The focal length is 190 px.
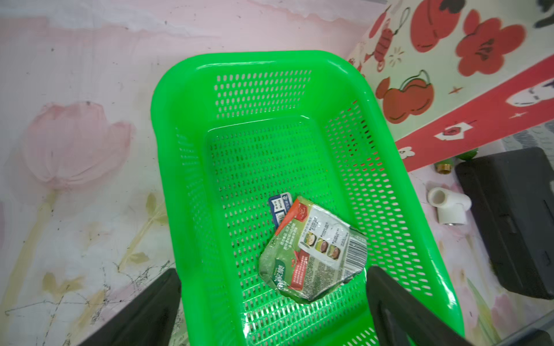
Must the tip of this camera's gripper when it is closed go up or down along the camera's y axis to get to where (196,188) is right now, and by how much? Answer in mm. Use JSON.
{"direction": "up", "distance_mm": 30}

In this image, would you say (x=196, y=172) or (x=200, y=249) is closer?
(x=200, y=249)

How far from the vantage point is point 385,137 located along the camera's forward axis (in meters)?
0.246

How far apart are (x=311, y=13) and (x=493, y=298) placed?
618 mm

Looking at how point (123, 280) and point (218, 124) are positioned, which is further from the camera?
point (218, 124)

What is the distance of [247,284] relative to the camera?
0.811 feet

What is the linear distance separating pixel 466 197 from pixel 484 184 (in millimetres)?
55

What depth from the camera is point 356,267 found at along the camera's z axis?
0.253 meters

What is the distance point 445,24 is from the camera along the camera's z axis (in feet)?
0.611

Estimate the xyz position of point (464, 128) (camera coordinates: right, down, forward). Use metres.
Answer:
(0.221, -0.044, 0.224)

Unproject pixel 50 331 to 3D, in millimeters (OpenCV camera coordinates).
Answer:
(-222, 152, 193)

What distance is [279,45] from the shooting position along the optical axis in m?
0.369

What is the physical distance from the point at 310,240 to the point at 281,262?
5.0 centimetres

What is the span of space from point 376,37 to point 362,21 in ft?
0.760

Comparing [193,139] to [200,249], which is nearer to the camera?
[200,249]

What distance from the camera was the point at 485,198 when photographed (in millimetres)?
360

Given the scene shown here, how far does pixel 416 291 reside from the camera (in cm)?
23.4

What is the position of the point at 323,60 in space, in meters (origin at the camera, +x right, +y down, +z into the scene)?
(0.067, -0.136, 0.261)

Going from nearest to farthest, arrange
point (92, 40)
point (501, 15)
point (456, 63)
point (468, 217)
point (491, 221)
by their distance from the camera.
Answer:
point (501, 15), point (456, 63), point (92, 40), point (491, 221), point (468, 217)

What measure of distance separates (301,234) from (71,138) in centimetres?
31.6

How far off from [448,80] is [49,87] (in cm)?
46.1

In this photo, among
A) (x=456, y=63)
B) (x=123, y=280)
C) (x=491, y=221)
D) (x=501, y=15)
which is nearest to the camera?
(x=501, y=15)

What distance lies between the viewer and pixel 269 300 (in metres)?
0.247

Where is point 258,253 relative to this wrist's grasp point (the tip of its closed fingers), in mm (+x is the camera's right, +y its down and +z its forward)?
(-20, 55, 163)

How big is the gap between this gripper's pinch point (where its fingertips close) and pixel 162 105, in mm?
176

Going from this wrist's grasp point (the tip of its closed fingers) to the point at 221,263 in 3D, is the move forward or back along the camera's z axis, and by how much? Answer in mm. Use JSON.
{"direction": "forward", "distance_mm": 145}

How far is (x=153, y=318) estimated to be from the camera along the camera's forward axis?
76 mm
